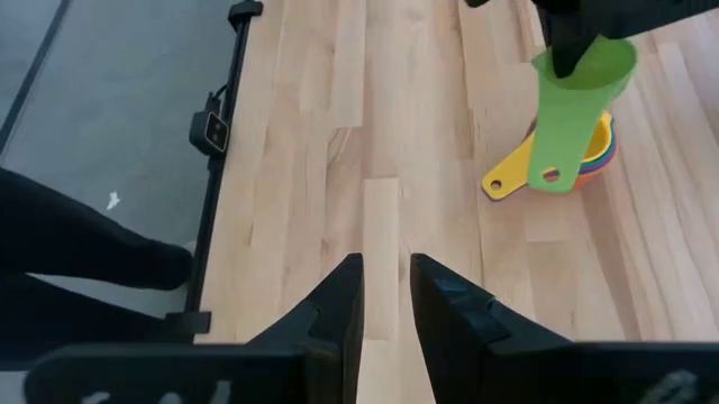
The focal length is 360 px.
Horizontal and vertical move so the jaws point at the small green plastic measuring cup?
right: 5.8 inches, up: 1.5 inches
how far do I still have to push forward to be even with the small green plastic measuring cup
around 6.7 inches
